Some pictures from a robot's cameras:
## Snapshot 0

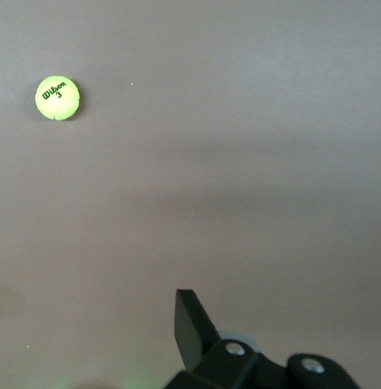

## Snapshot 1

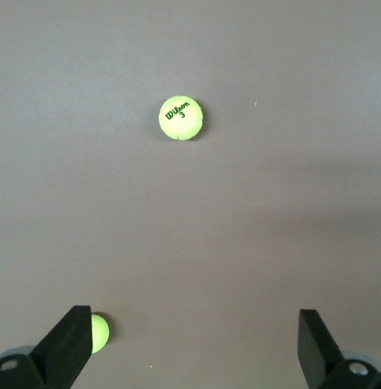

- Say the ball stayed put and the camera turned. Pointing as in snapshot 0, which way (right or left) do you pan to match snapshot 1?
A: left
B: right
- A
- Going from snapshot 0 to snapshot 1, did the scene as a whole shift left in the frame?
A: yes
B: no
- B
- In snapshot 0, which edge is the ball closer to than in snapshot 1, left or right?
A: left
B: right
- A
